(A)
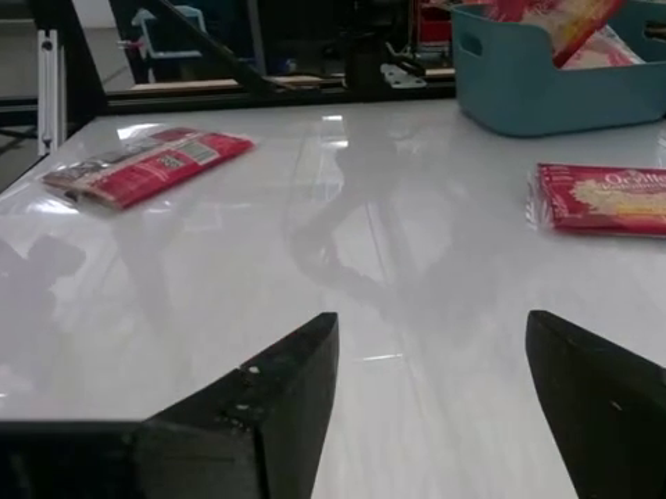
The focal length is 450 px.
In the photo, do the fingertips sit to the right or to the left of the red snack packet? left
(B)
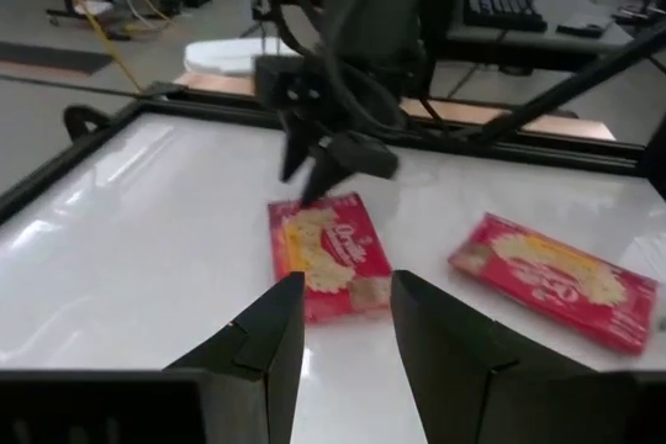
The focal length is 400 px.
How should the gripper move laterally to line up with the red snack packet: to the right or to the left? right
